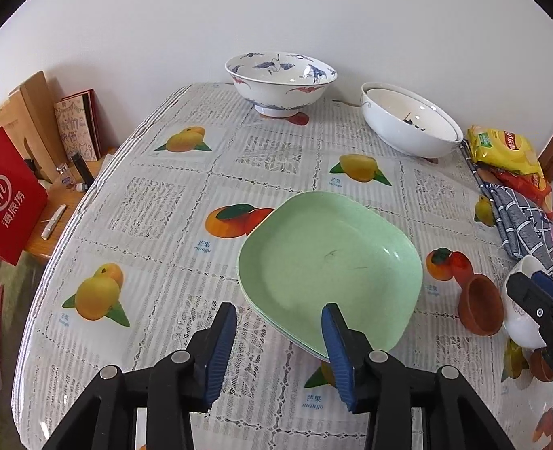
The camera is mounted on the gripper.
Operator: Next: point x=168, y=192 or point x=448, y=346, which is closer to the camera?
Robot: Point x=448, y=346 is in front.
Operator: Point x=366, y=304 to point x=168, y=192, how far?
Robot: About 0.242 meters apart.
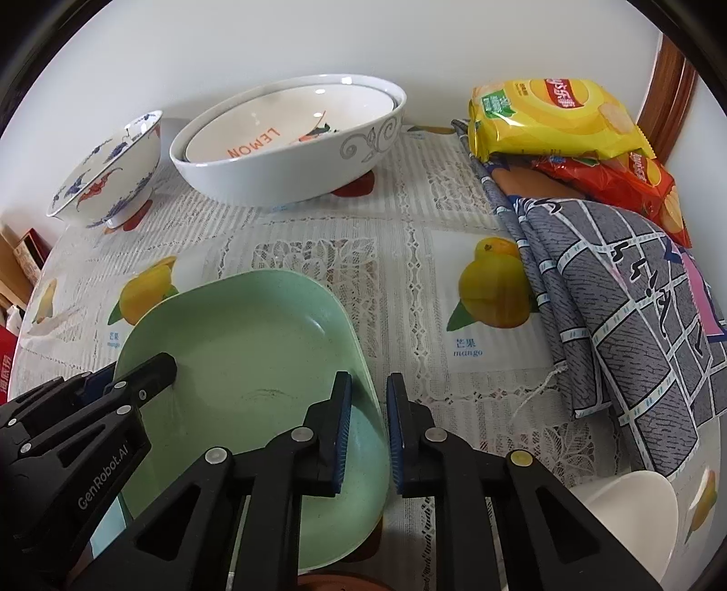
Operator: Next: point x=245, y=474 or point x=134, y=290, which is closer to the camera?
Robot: Point x=245, y=474 is in front.
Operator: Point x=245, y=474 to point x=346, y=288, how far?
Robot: About 0.118 meters apart.
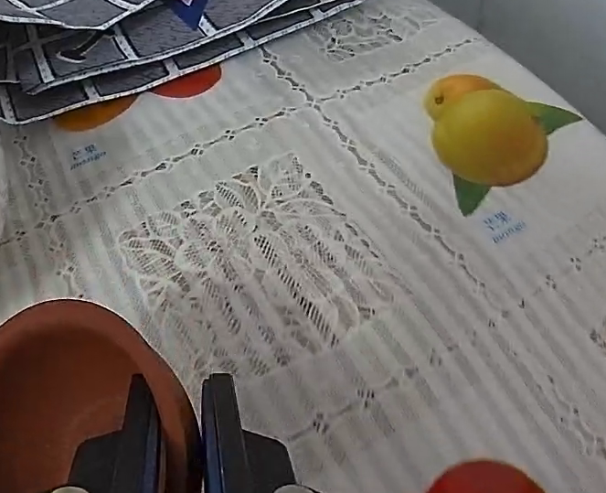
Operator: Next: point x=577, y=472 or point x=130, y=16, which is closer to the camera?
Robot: Point x=577, y=472 is in front.
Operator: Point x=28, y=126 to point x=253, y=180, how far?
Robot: About 0.113 meters apart.
